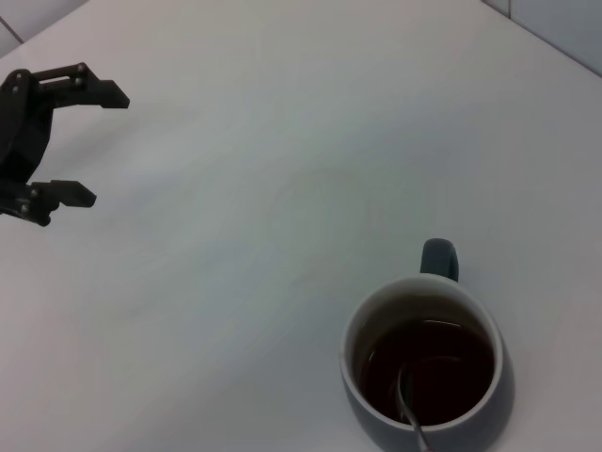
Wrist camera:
The spot at pixel <74, 59> is how far from the camera? [centimetres] Return JSON.
Answer: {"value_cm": 61.9}
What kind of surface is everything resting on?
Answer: A plain, pale tabletop
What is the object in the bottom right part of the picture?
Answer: A mug of dark liquid
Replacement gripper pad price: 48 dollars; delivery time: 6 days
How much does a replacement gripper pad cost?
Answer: A replacement gripper pad costs 48 dollars.
Estimate the true distance between the cup at <426, 376> and the spot at pixel <401, 367>. [centimetres] Return JSON.
Answer: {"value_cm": 1.6}
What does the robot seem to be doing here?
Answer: It may be getting ready to stir a drink or pick something up, but the gripper is open and empty.
